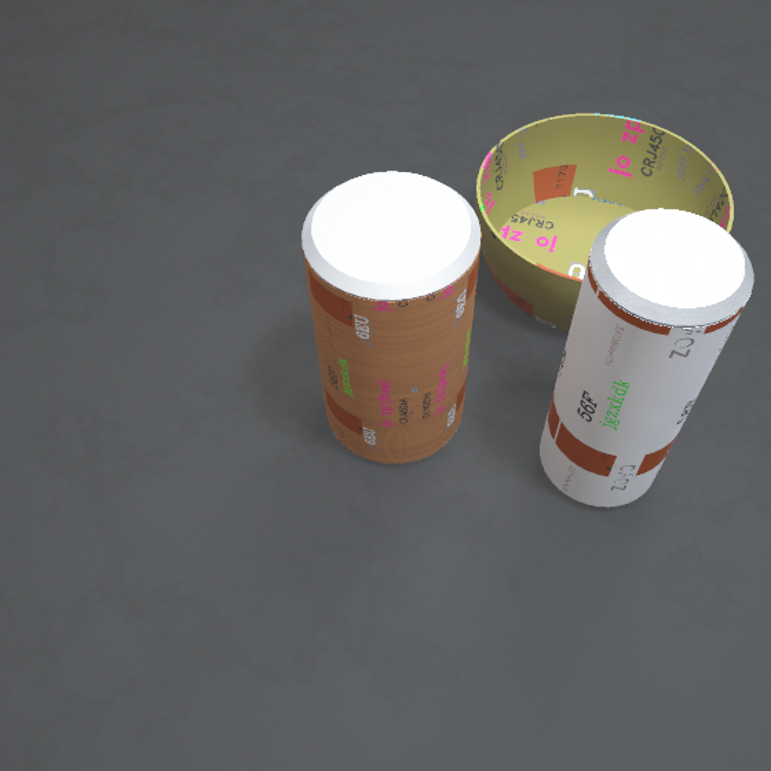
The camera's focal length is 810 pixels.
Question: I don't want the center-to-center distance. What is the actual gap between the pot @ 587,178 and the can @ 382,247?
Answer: Approximately 46 mm

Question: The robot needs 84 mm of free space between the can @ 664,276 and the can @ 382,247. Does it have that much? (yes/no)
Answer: No

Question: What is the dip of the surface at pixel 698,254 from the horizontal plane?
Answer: Approximately 0 deg

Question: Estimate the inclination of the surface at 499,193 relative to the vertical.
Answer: Approximately 15 deg

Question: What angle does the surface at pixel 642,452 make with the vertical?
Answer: Approximately 0 deg

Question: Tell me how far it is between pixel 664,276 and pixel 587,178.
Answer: Approximately 226 mm

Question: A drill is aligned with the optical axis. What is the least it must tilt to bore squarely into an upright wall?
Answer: Approximately 55 deg

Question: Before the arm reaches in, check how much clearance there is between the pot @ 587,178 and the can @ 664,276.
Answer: Approximately 36 mm

